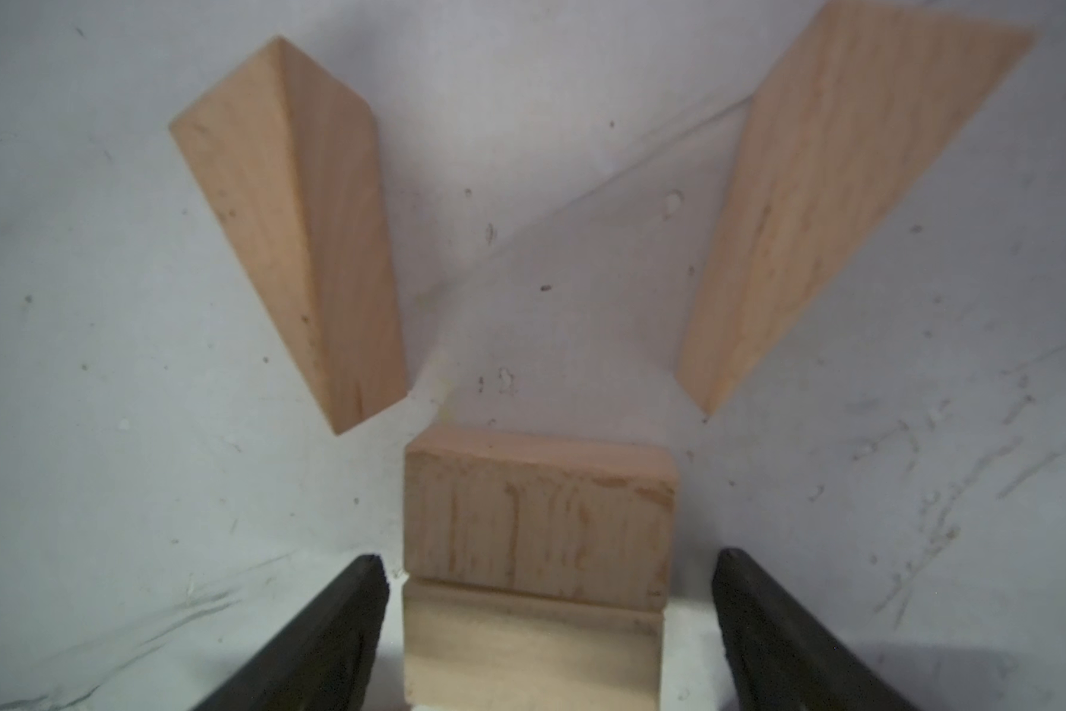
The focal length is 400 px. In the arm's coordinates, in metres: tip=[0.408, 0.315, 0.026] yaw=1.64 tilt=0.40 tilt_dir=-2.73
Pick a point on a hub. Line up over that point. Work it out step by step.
Hub: pixel (537, 516)
Where the gripper would land: (548, 576)
Offset right in the image ≈ -0.002 m
Offset up in the image ≈ 0.017 m
Image right, in the arm's axes = (cos(yaw), sin(yaw)) = (cos(1.64), sin(1.64)) = (-0.069, 0.998)
Image up, in the arm's axes = (-sin(yaw), cos(yaw)) = (-0.998, -0.069)
Move = offset right × image right + offset up × image up = -0.002 × (-0.069, 0.998) + 0.017 × (-0.998, -0.069) = (-0.017, -0.003) m
New position = tip + move = (0.408, 0.315) + (-0.017, -0.003) = (0.391, 0.312) m
Length of the move = √((-0.017)² + (-0.003)²) = 0.017 m
Lined up before the move (within 0.02 m)? 0.017 < 0.02, so yes
